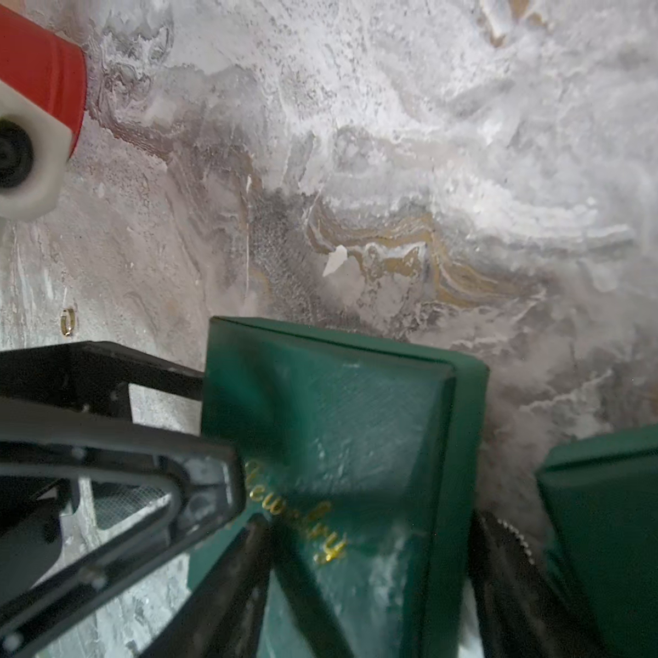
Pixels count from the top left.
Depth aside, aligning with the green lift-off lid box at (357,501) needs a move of 0.2 inches left and 0.8 inches up.
